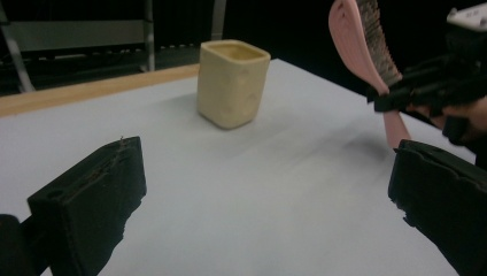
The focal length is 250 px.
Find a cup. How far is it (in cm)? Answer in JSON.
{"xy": [233, 61], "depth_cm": 31.9}
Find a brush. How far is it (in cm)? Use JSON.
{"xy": [354, 22], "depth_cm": 25.2}
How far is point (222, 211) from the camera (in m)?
0.26
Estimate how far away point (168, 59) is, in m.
2.24
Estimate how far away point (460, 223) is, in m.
0.07
